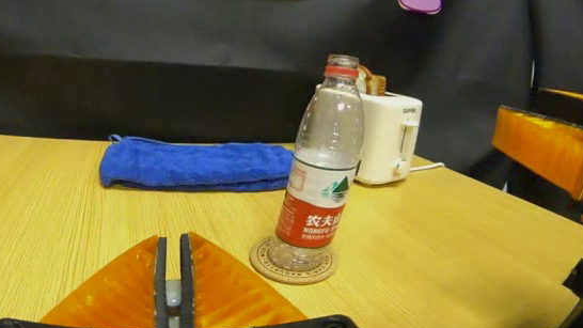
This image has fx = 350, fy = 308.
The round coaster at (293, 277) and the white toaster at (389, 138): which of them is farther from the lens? The more distant is the white toaster.
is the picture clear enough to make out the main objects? yes, it's fairly well lit and the main objects are easy to make out, though it's a bit soft.
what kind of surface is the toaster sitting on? a light wood-look tabletop
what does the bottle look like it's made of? clear plastic
